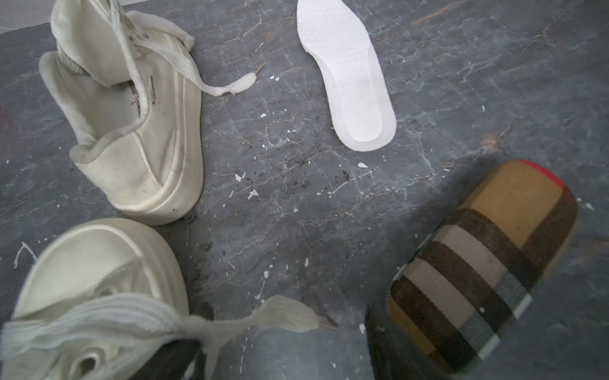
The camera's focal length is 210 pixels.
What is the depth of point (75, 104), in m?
0.165
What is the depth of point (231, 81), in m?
0.268
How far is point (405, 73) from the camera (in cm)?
24.1
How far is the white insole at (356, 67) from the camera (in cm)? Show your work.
Actual size ≈ 6.5 cm
Opposite edges: (323, 80), (378, 59)
Size in the image = √((378 − 323)² + (80 − 59)²) = 59 px
Depth = focal length × actual size ÷ size in the image = 210 × 6.5 ÷ 59 = 23.1 cm
